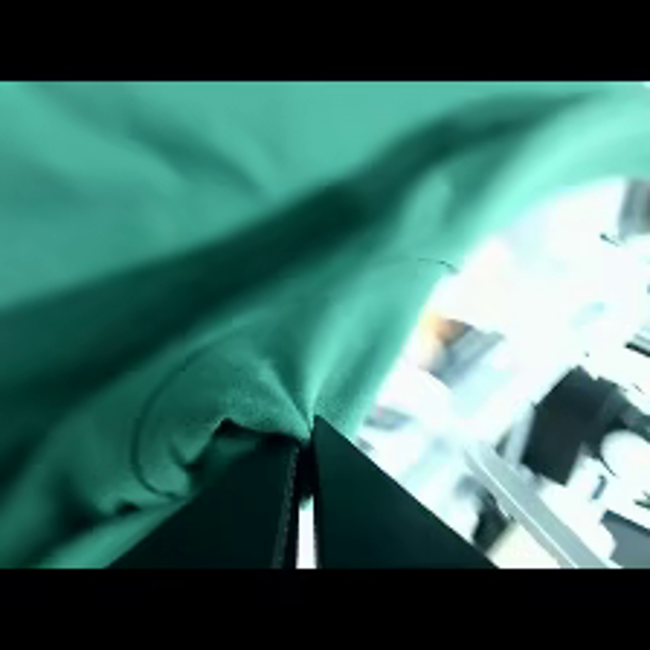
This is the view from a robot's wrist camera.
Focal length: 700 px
Guess how far pixel (570,230) is from the lens.
A. 678 millimeters B. 952 millimeters
-> A
Could you estimate how far pixel (599,320) is from the camera?
A. 1729 millimeters B. 3421 millimeters C. 442 millimeters D. 874 millimeters
-> D
In this picture, how far from the camera is pixel (607,343)?
A. 980 millimeters B. 1509 millimeters
-> A
please estimate depth for pixel (636,451)
A. 2059 millimeters B. 429 millimeters C. 724 millimeters D. 1221 millimeters
-> C
I'd like to know the distance between pixel (607,343) and pixel (570,230).
A. 56 millimeters B. 364 millimeters C. 195 millimeters D. 105 millimeters
-> B
In the actual world, pixel (448,430) is how far from pixel (459,512)?
A. 77 millimeters B. 243 millimeters C. 113 millimeters D. 166 millimeters
-> D
What's the distance from my viewpoint to pixel (442,398)?
A. 5430 millimeters B. 2634 millimeters C. 620 millimeters D. 1278 millimeters
-> C
